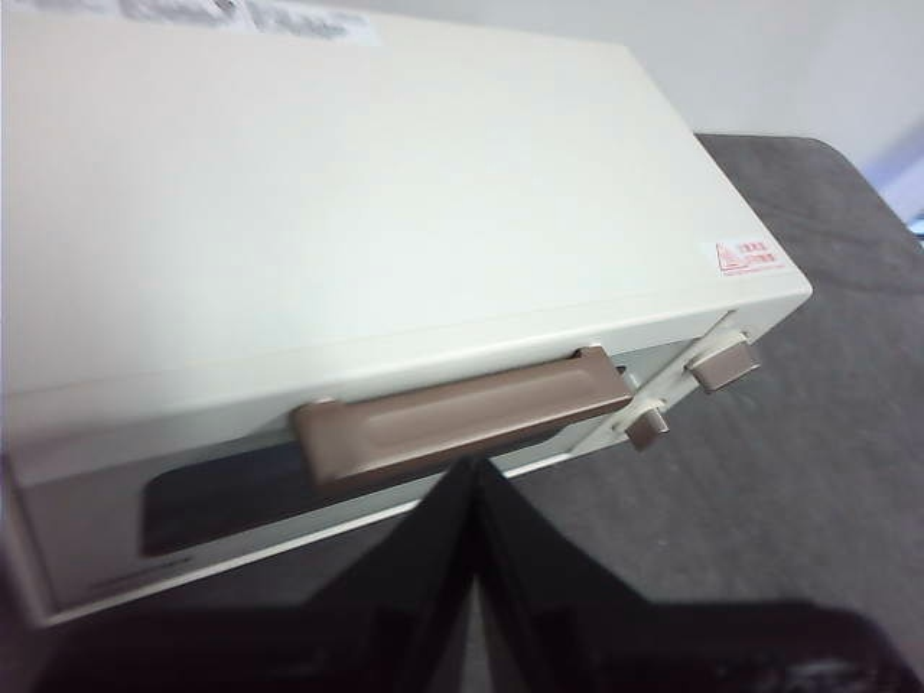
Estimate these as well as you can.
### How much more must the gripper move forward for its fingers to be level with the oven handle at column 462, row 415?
10.3 cm

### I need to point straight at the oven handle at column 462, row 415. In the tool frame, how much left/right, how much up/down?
left: 0.5 cm; down: 3.2 cm

